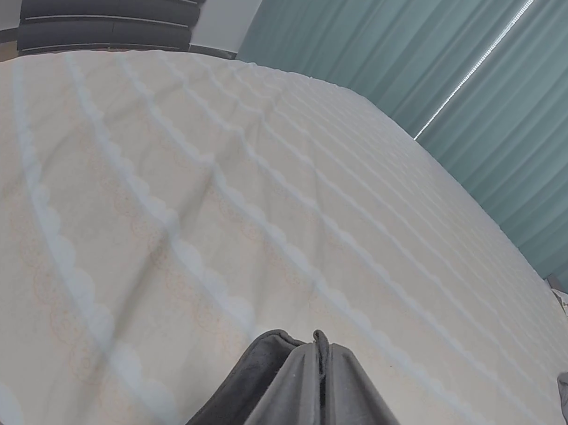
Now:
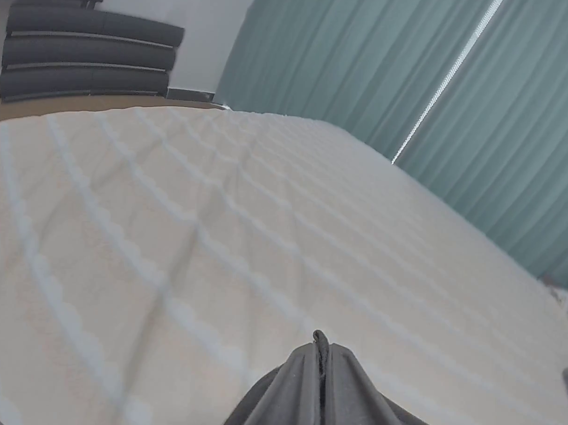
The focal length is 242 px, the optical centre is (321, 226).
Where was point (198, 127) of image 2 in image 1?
[221, 76]
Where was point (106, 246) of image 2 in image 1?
[113, 181]
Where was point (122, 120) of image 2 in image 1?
[142, 62]
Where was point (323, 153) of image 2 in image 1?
[347, 118]
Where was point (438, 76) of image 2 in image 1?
[471, 57]
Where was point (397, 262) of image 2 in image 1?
[415, 235]
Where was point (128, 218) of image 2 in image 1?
[140, 154]
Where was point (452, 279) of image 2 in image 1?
[466, 262]
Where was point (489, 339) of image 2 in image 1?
[496, 328]
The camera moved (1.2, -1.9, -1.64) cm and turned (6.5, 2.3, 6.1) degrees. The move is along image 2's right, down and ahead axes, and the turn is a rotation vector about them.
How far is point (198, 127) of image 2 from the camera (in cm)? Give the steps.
Match in image 1: (221, 76)
Lens distortion: too large to triangulate
Estimated depth ≈ 42.7 cm
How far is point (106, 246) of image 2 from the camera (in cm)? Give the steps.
Match in image 1: (113, 181)
Lens distortion: too large to triangulate
Estimated depth ≈ 17.2 cm
